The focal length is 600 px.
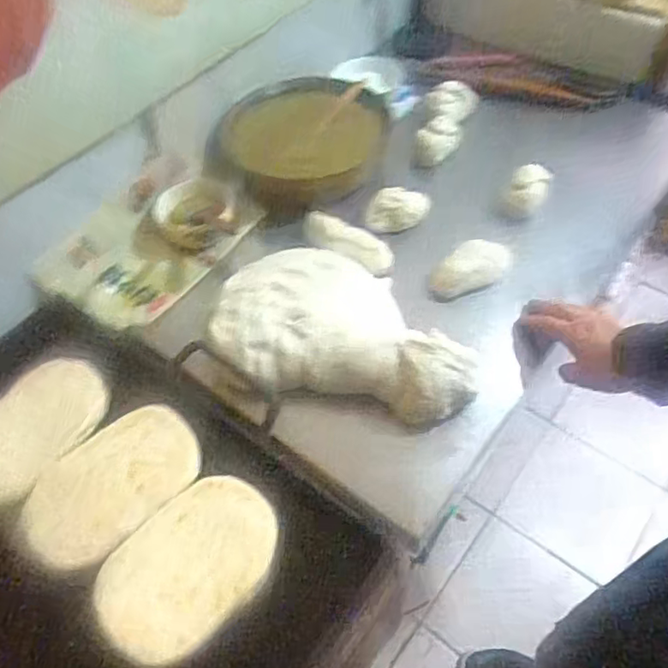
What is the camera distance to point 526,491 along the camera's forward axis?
149.5cm

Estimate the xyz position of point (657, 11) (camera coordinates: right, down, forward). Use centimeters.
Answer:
(55.1, -54.9, 100.7)

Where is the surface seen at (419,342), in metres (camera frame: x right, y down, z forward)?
(0.096, 0.009, 0.668)

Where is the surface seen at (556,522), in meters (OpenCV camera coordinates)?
(0.551, 0.468, 1.464)

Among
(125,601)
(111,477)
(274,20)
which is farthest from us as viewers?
(274,20)

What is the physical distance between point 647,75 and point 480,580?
1.10 m

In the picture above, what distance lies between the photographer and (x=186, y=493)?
0.56m

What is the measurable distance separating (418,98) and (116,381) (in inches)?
29.43

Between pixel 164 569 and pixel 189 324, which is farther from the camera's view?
pixel 189 324

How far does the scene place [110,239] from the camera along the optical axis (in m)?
0.86

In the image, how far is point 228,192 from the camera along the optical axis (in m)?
0.88

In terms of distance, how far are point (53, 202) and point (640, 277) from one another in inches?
70.72

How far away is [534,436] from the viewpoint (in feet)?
5.05

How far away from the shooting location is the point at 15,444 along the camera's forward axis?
630 mm

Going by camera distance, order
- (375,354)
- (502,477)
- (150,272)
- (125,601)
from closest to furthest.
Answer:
(125,601)
(375,354)
(150,272)
(502,477)

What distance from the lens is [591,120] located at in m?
1.03

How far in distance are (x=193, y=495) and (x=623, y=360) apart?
1.549 ft

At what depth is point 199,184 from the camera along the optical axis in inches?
33.78

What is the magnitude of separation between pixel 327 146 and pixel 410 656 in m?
1.06

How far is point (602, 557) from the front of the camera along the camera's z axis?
1428mm

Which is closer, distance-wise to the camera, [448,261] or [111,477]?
[111,477]

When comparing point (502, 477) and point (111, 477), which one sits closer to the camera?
point (111, 477)

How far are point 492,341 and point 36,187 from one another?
63.3 cm
